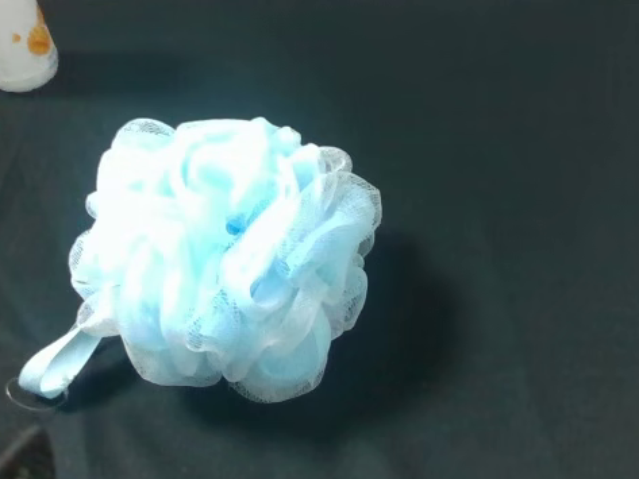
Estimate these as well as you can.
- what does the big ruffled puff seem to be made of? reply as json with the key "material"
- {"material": "mesh netting"}
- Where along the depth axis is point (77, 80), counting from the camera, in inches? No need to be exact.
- around 24 inches
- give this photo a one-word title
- loofah
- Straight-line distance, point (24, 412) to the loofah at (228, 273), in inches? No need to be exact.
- around 6 inches
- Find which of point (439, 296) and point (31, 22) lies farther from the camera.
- point (31, 22)
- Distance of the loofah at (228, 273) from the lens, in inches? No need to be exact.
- around 14 inches
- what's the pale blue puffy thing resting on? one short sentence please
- it's resting on a dark, plain surface.
